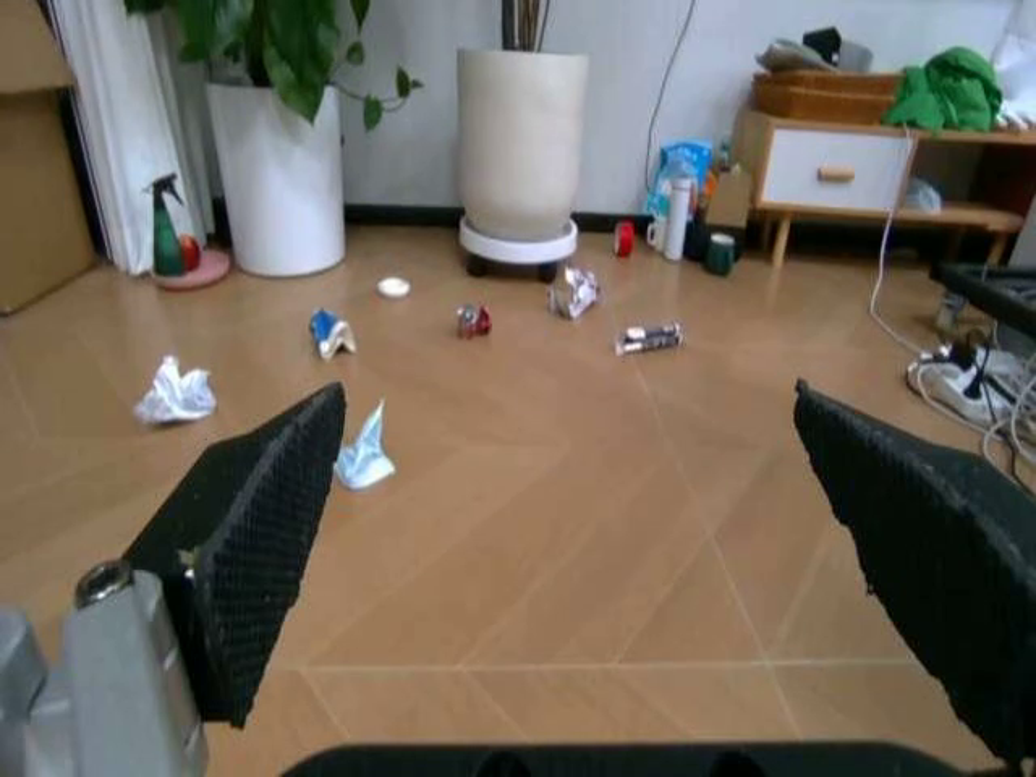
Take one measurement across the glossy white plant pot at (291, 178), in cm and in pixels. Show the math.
Physical size ≈ 33.7 cm
Edges: (222, 181), (340, 177)
Size in pixels = √((340 − 222)² + (181 − 177)²) = 118 px
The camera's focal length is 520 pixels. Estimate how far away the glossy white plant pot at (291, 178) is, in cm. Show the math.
Distance from the camera = focal length × physical size ÷ size in pixels = 520 × 33.7 ÷ 118 = 148.5 cm
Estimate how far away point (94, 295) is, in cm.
143.8
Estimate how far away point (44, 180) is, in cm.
140.9
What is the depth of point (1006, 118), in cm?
175.5
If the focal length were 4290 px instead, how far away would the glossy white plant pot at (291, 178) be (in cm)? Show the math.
Distance from the camera = focal length × physical size ÷ size in pixels = 4290 × 33.7 ÷ 118 = 1225.2 cm
